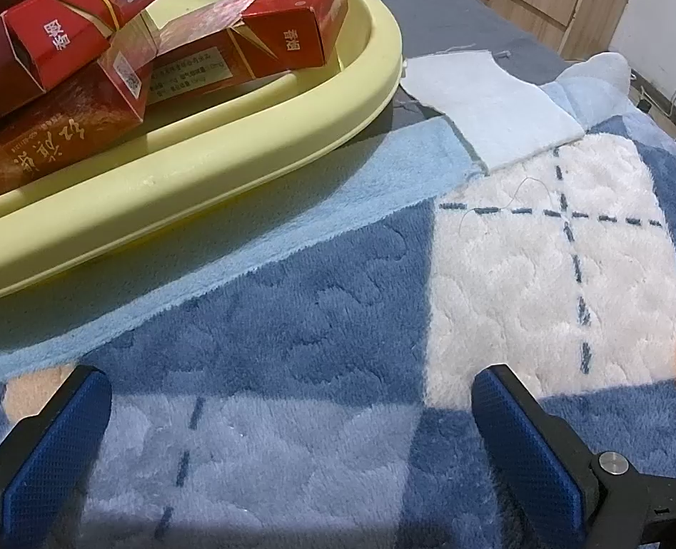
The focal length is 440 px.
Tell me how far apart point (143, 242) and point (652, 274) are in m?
0.173

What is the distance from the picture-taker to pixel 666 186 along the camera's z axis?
15.7cm

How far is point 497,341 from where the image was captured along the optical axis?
0.113 m

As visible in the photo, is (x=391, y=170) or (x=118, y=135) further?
(x=391, y=170)

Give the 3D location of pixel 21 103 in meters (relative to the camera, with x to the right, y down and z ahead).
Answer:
(-0.083, -0.044, 0.087)

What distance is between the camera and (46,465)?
6.8cm

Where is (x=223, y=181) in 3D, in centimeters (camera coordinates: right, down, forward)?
(-2.8, -2.3, 10.5)

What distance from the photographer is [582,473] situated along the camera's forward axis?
6.9cm

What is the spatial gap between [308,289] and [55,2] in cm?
10.4

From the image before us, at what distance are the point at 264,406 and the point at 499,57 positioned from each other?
20.6 cm

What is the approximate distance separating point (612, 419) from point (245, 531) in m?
0.098

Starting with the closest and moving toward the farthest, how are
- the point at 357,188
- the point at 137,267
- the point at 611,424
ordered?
1. the point at 611,424
2. the point at 137,267
3. the point at 357,188

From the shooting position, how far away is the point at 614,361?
0.110m

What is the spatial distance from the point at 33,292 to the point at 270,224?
0.257 feet

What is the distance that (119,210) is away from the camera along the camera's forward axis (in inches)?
3.66

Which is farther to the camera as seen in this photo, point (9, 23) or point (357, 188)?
point (357, 188)

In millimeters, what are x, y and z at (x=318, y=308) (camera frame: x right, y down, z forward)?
(-5, 9, 118)

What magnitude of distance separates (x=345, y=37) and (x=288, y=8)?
0.039 meters

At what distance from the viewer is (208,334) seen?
0.112 m

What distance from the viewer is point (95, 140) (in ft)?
0.347

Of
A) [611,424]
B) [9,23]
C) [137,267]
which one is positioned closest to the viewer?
[9,23]

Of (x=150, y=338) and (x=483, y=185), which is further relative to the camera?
(x=483, y=185)

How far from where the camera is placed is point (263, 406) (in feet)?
0.336
